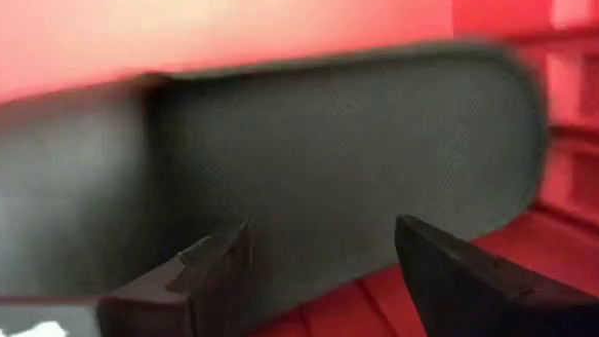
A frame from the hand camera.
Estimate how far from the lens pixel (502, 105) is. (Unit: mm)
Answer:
The camera is 160 millimetres from pixel (502, 105).
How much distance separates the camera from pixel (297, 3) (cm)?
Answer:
Approximately 14 centimetres.
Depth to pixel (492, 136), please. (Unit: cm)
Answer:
The depth is 16 centimetres.
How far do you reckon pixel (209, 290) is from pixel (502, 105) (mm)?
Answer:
~157 millimetres
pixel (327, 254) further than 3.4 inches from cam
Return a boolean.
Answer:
true
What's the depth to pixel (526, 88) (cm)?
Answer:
Pixel (526, 88) sits about 16 centimetres away.
